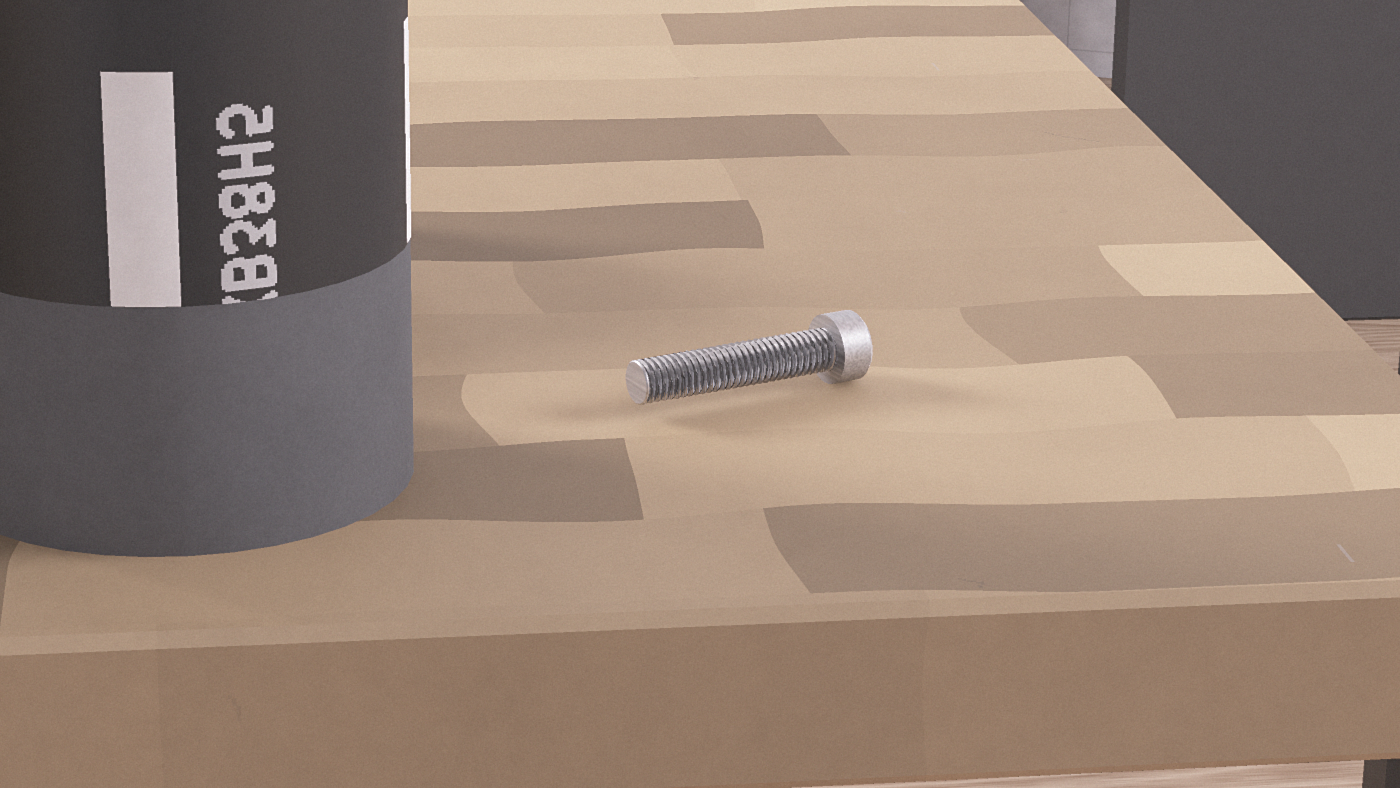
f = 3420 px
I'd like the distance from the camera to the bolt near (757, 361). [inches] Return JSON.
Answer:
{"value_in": 23.3}
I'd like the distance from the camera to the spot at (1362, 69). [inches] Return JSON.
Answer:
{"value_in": 112.7}
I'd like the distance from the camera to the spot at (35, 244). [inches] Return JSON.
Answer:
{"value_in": 20.0}
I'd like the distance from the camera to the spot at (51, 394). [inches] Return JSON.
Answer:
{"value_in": 20.3}
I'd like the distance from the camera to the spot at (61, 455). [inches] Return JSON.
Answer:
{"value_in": 20.4}
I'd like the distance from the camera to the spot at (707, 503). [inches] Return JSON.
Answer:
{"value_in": 21.5}
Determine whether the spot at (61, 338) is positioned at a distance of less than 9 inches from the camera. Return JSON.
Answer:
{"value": false}
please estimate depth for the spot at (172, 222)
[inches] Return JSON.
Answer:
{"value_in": 19.9}
